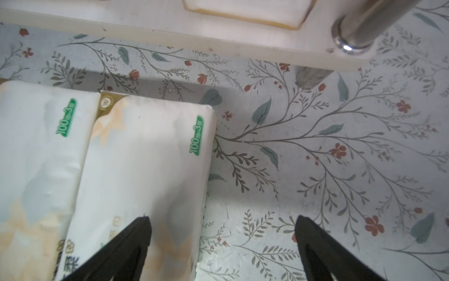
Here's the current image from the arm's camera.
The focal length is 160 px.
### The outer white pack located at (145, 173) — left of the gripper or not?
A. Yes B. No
A

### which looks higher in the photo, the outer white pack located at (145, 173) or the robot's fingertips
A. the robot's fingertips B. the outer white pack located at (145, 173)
B

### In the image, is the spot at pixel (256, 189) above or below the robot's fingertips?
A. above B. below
A

